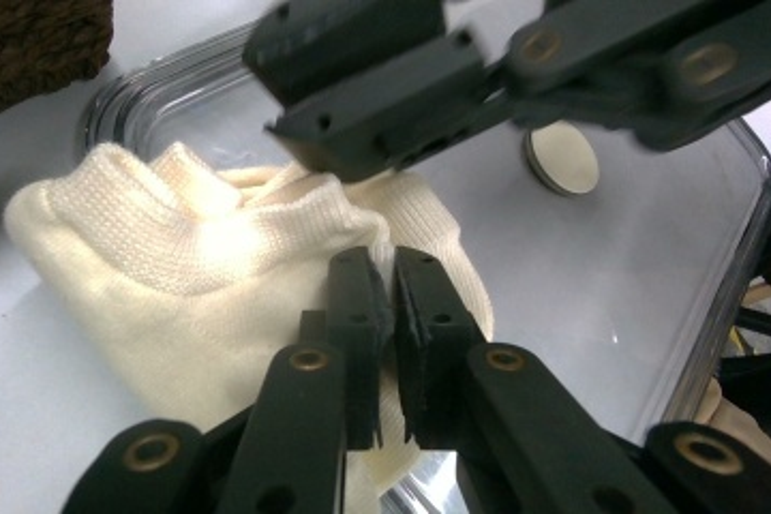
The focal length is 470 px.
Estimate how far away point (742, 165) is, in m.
0.25
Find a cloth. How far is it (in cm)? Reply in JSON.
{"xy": [180, 251], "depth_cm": 7.5}
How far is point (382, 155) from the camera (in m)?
0.09
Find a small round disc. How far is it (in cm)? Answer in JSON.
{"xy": [562, 157], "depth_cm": 18.6}
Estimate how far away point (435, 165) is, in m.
0.17
